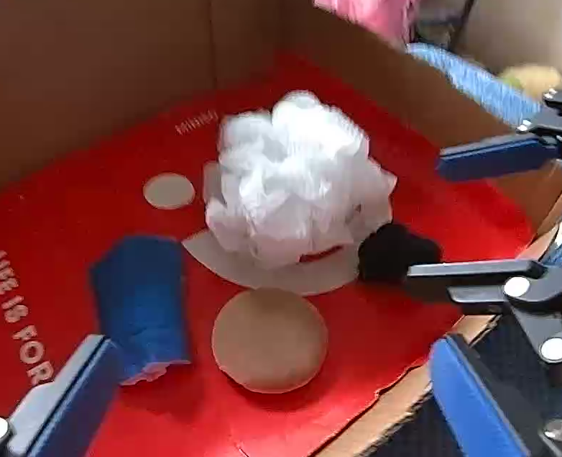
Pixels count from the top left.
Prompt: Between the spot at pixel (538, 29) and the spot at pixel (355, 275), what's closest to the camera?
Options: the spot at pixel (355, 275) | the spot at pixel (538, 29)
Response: the spot at pixel (355, 275)

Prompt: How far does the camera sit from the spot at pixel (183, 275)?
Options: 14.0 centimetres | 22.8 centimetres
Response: 22.8 centimetres

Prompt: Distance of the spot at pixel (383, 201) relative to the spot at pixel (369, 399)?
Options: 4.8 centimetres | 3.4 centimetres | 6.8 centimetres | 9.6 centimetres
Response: 9.6 centimetres

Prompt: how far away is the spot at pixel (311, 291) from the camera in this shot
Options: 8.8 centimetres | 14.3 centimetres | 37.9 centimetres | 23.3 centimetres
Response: 23.3 centimetres

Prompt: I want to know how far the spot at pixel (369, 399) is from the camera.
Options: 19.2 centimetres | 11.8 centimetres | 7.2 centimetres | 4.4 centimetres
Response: 19.2 centimetres

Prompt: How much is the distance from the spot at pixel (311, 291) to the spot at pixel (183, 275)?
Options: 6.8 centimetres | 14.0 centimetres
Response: 6.8 centimetres

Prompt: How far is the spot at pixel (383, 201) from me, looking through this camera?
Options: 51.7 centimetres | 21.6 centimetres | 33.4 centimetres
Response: 21.6 centimetres

